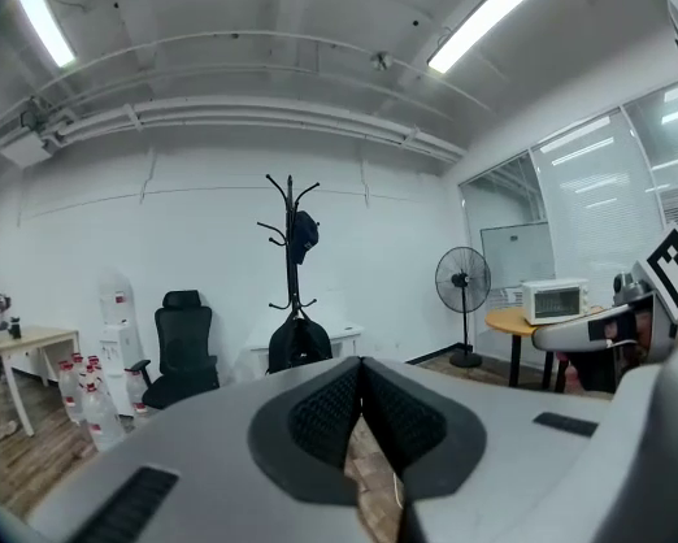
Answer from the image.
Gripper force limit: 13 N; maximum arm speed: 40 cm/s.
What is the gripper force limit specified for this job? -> 13 N
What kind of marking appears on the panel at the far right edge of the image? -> A black and white square-patterned marker
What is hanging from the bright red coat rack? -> The coat rack is black rather than red, and a dark cap and a black bag hang from it.
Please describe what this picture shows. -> A wide-angle view past a gripper's dark jaws shows a white-walled room with a coat rack, an office chair, a water dispenser with large bottles, a standing fan, and a microwave-like appliance on a round table.
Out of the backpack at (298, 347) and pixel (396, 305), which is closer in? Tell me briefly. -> The backpack at (298, 347), by the look of it.
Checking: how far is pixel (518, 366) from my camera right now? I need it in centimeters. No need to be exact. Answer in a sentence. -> It's 113 centimetres away.
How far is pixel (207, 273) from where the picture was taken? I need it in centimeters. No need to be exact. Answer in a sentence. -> I'd say 165 centimetres.
